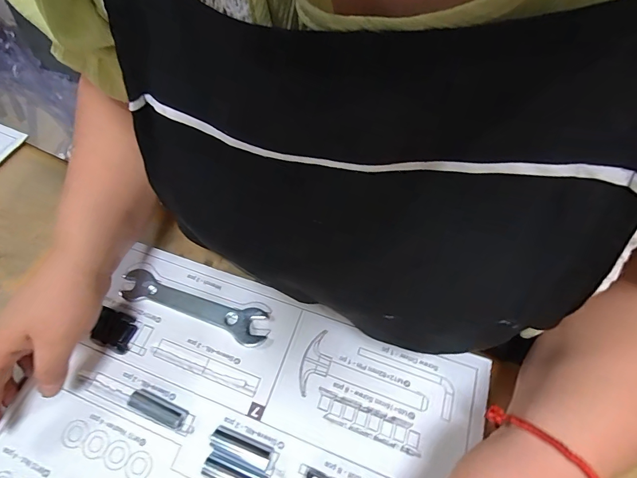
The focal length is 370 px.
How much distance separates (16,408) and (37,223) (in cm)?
20.7

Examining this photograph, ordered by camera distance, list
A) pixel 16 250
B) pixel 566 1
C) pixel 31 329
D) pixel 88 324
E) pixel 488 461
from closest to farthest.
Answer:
1. pixel 566 1
2. pixel 488 461
3. pixel 31 329
4. pixel 88 324
5. pixel 16 250

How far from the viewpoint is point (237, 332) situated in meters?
0.33

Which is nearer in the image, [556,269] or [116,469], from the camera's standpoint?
[556,269]

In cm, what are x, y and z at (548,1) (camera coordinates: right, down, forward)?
(7.7, -8.0, 13.3)

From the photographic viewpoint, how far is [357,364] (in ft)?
1.07

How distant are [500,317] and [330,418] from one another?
17.0cm

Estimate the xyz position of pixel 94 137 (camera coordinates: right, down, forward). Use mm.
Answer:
(-191, -87, 301)

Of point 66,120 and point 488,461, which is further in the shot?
point 66,120

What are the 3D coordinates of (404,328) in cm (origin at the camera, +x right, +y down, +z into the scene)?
(5.0, 5.3, 22.7)

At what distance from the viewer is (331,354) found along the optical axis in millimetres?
330

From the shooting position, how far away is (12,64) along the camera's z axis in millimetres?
1775

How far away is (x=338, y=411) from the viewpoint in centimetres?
30.8

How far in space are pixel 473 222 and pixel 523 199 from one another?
0.84 inches

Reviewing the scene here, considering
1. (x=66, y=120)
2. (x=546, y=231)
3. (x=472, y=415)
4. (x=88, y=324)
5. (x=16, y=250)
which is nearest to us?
(x=546, y=231)

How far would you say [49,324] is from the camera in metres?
0.26

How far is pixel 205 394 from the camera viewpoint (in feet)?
1.02

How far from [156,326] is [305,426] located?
16.3 centimetres

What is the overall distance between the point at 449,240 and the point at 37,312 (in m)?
0.28

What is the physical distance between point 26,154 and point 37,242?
0.14 metres

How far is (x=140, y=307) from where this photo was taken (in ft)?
1.13

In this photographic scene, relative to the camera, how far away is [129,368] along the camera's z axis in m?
0.32

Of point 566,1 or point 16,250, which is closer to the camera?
point 566,1
